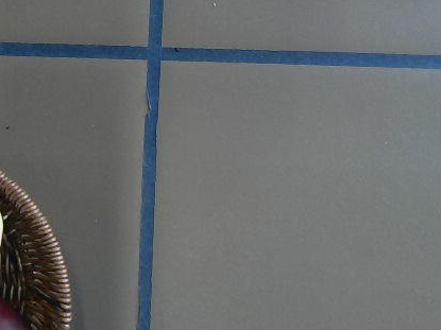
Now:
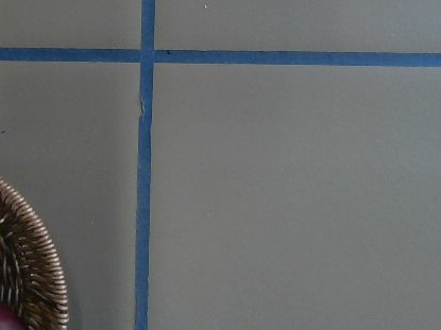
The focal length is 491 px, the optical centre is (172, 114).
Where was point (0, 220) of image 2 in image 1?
[4, 217]
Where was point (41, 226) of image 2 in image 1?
[46, 224]
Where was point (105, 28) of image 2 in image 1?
[112, 24]
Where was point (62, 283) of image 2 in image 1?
[65, 282]
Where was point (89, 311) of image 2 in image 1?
[92, 310]
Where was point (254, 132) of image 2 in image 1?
[261, 132]
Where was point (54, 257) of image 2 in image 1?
[58, 255]
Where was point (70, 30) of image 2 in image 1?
[77, 26]
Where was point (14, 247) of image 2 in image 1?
[17, 245]
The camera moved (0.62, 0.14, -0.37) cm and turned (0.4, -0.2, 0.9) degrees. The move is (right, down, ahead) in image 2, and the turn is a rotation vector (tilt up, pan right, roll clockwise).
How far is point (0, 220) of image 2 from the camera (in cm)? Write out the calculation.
In image 1: (4, 217)
Lens distortion: small
Corrected for the turn = (4, 217) rotated by (-0.4, 0.2, -0.9) degrees = (7, 223)
Disparity in x = 7 - 0 = 7 px, too small to triangulate
Estimated depth: about 35.1 cm
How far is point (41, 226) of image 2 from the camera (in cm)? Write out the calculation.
In image 1: (46, 224)
Lens distortion: small
Corrected for the turn = (46, 224) rotated by (-0.4, 0.2, -0.9) degrees = (49, 229)
Disparity in x = 49 - 41 = 8 px, too small to triangulate
Estimated depth: about 33.4 cm
